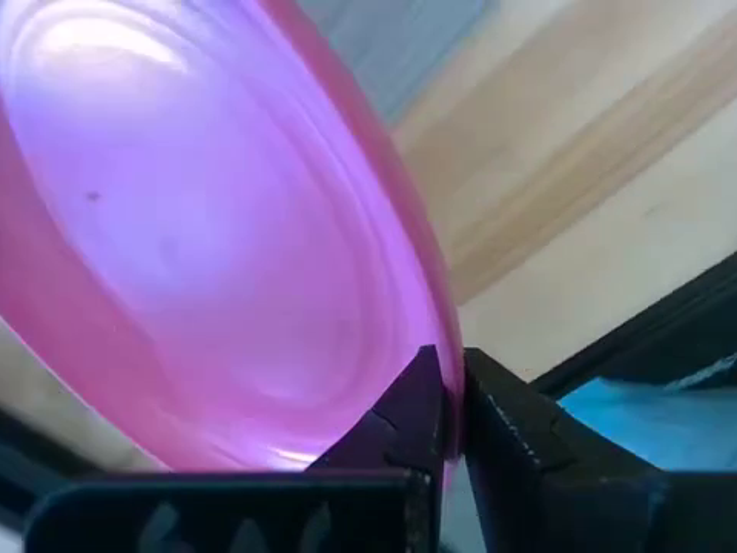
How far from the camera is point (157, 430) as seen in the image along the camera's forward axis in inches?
7.00

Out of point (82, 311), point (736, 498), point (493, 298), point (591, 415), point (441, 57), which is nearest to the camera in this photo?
point (736, 498)

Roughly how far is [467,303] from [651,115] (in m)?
0.120

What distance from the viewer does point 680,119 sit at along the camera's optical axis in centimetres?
20.3

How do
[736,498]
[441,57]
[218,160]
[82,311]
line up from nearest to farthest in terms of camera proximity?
[736,498]
[218,160]
[82,311]
[441,57]

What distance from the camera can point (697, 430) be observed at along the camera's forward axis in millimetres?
271

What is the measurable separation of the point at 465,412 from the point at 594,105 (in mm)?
170

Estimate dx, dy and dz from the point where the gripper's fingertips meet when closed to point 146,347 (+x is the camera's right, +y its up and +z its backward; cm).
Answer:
(-9.4, -0.4, -6.8)

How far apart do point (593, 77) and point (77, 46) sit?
18.1cm

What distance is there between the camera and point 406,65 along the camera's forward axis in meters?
0.204

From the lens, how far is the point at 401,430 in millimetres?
68

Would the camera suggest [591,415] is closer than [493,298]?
No

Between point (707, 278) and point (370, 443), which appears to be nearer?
point (370, 443)

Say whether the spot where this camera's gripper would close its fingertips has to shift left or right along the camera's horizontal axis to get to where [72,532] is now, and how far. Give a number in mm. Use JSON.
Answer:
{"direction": "left", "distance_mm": 41}

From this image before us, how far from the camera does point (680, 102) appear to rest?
20.0 centimetres

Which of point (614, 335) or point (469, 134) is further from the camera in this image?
point (614, 335)

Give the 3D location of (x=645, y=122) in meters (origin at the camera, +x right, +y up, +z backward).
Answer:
(0.119, 0.067, -0.205)

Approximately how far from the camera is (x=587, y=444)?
6.2 centimetres

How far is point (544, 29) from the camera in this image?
0.633 ft

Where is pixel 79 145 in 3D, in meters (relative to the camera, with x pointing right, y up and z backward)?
(-0.080, 0.036, -0.144)

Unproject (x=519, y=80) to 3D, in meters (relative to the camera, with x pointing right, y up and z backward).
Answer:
(0.063, 0.081, -0.202)

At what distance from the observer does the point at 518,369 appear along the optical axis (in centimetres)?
27.3

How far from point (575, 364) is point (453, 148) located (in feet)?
0.454

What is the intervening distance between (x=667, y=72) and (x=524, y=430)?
19.5 cm

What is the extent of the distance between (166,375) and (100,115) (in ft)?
0.284

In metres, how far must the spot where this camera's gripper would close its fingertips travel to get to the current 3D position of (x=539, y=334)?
0.169

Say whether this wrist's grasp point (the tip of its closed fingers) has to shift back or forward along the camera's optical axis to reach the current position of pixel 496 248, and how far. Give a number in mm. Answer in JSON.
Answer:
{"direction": "forward", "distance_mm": 130}
